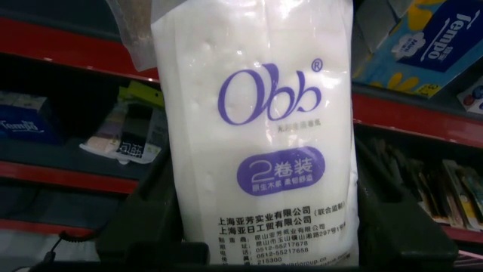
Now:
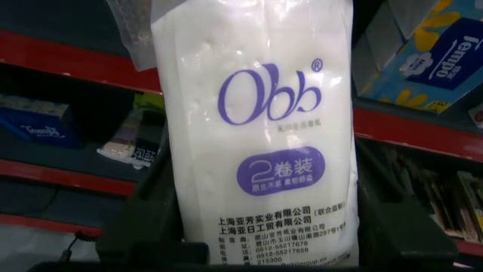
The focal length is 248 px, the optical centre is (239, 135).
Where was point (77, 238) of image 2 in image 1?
[61, 239]
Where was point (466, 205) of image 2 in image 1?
[452, 191]
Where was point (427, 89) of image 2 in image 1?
[418, 72]
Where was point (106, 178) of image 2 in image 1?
[90, 174]
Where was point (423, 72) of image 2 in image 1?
[415, 53]
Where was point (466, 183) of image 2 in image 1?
[451, 171]
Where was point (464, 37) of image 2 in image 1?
[457, 15]
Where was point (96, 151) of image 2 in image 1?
[79, 146]
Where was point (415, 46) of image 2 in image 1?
[408, 25]
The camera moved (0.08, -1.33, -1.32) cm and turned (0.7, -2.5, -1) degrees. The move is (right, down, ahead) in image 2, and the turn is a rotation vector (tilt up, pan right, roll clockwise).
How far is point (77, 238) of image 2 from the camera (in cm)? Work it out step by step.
Match in image 1: (61, 239)
Lens distortion: small
Without the rotation = (61, 239) rotated by (-0.7, 2.5, 1) degrees = (74, 236)
Disparity in x = 74 − 77 = -3 px, too small to triangulate
Depth ≈ 90.9 cm
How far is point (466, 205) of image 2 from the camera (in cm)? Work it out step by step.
Match in image 1: (452, 191)
Lens distortion: small
Without the rotation = (452, 191) rotated by (-0.7, 2.5, 1) degrees = (471, 200)
Disparity in x = 471 − 466 = 5 px, too small to triangulate
Depth ≈ 68.8 cm
